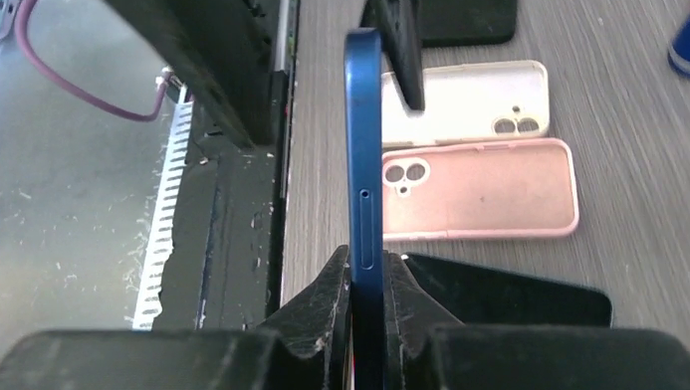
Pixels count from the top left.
excess range of the spot at 524,231 relative to the spot at 371,309:
195 mm.
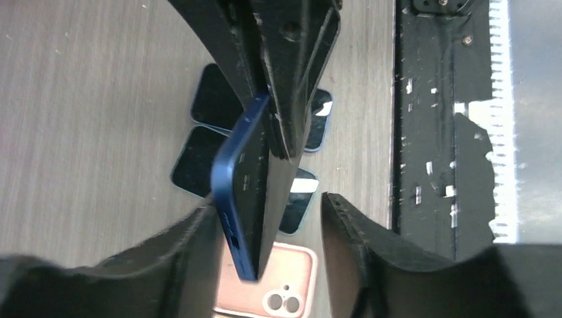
excess range of the spot at 135,65 relative to the spot at 164,295:
303 mm.
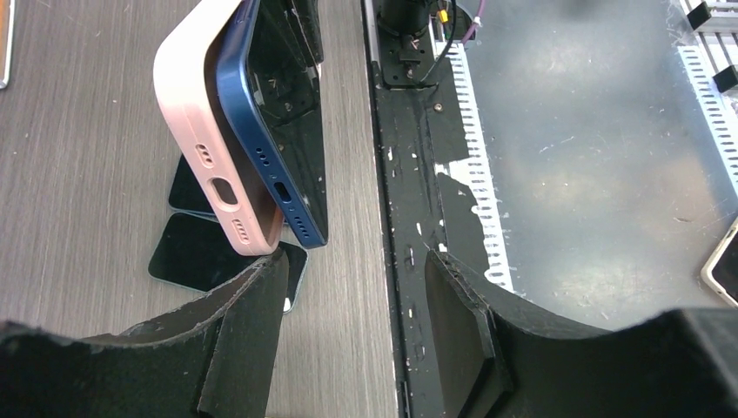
excess range of the spot at 86,209 relative to the spot at 54,373:
342 mm.
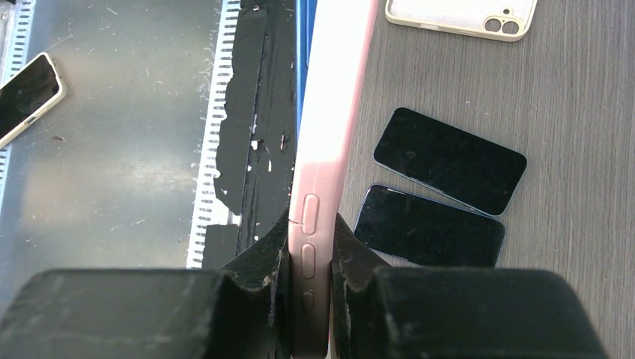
excess range of the spot at 511,56 relative to the spot at 298,244:
253 mm.
